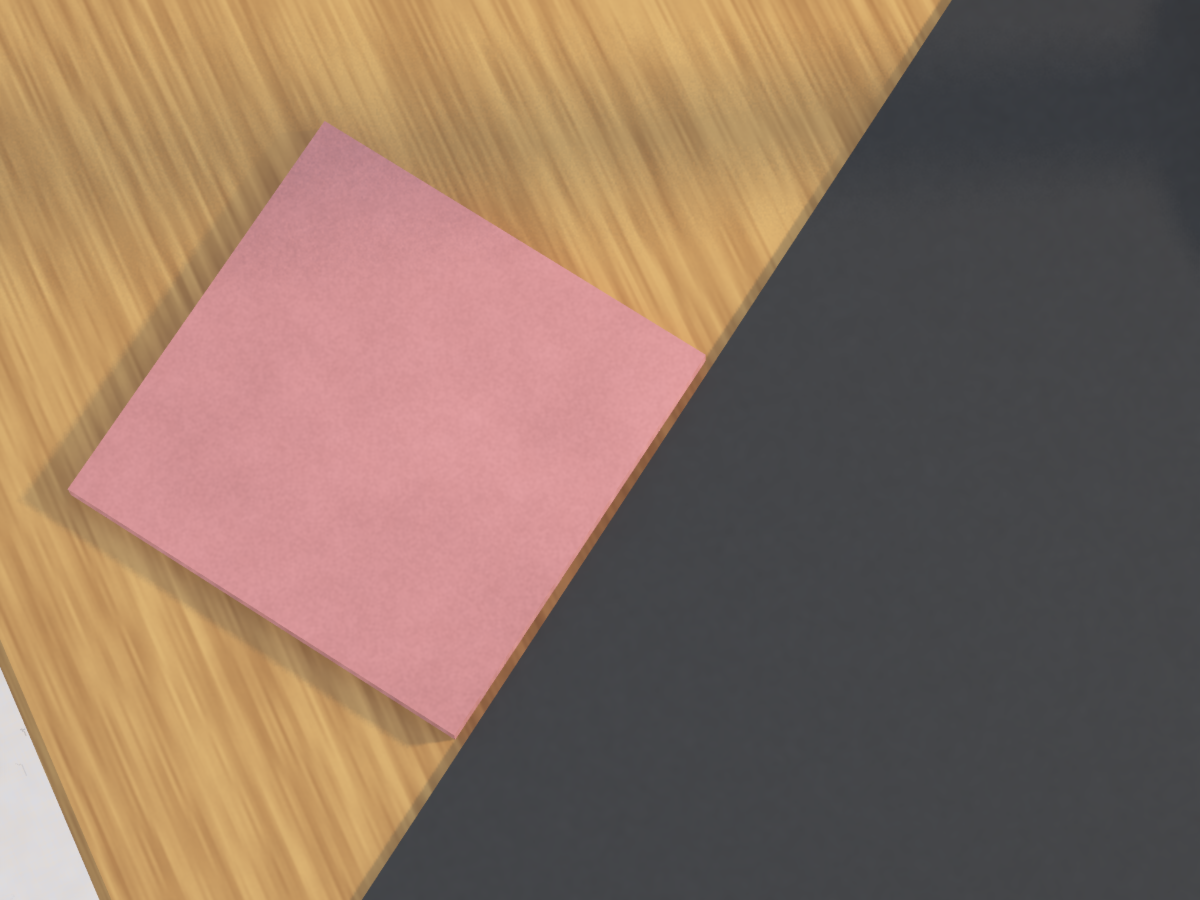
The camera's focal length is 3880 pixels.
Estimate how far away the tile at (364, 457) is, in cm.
68.2
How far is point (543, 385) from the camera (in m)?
0.675
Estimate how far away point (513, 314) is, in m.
0.679
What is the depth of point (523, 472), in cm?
67.1
